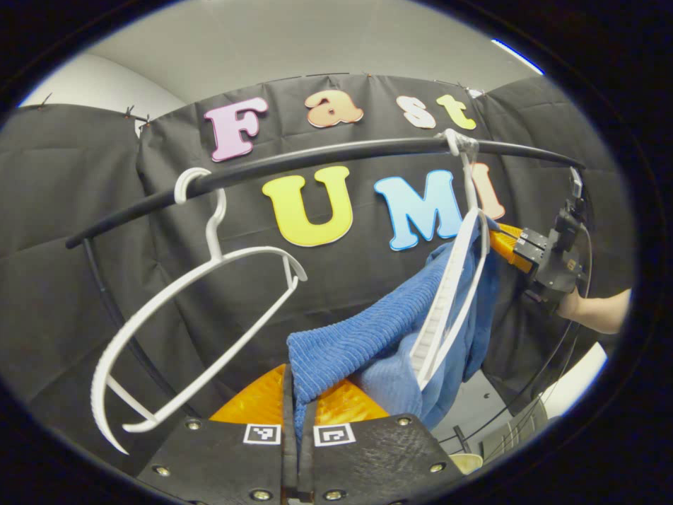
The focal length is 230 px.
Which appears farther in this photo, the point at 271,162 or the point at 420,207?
the point at 420,207

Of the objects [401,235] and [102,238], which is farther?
[401,235]

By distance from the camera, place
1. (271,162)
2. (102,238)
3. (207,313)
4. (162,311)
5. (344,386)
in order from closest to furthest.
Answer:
(344,386) < (271,162) < (102,238) < (162,311) < (207,313)

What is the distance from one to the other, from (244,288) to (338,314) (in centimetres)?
38.4

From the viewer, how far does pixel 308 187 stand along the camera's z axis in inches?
31.75

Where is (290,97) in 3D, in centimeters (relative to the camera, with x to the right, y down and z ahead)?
(-14.8, -74.9, 72.9)

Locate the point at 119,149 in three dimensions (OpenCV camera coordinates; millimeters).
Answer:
(-869, -519, 507)

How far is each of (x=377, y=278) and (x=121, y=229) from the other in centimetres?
100.6

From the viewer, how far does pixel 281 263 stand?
2.634 feet

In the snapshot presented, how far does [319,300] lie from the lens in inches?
33.36

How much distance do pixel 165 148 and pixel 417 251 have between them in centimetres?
117.6

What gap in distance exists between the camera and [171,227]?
2.283ft

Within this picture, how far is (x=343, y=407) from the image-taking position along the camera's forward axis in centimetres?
8.3

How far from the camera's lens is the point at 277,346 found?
0.84 metres

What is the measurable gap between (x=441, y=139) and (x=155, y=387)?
3.361 feet

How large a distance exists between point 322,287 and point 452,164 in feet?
2.78

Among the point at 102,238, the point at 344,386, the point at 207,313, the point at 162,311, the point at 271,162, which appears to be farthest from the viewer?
the point at 207,313

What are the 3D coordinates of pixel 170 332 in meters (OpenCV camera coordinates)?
(-0.627, 0.357, 0.645)

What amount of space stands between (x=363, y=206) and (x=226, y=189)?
52.5cm

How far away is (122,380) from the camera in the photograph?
34.6 cm

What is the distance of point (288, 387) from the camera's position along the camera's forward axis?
9.5 cm

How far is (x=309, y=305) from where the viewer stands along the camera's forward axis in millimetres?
844

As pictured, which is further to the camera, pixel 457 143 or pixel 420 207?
pixel 420 207
